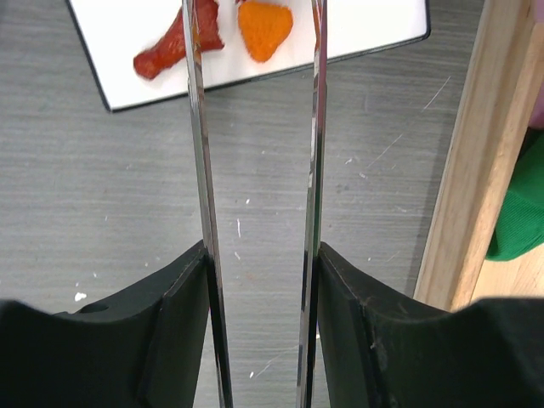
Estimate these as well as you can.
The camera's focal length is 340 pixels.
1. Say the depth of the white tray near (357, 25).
21.0 centimeters
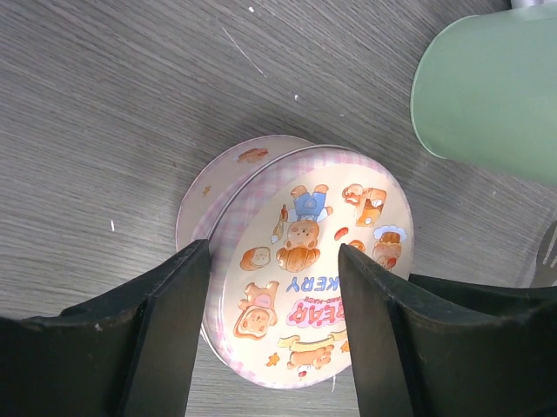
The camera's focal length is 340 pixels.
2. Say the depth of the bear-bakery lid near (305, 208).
15.7 centimeters
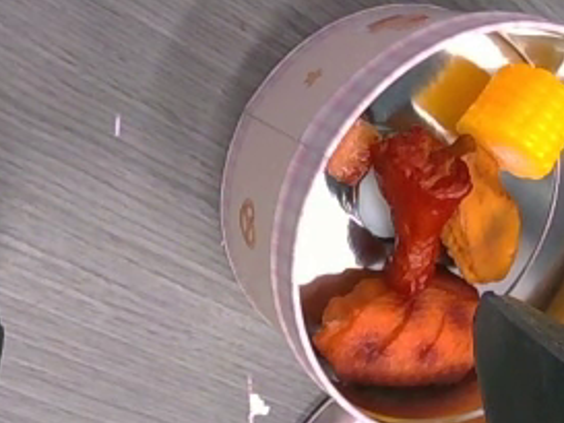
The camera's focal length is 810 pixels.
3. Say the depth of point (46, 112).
24.7 centimeters
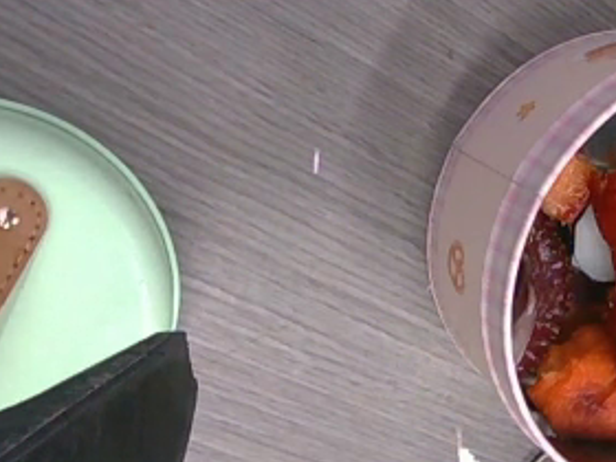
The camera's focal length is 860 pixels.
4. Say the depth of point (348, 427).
28.8 centimeters
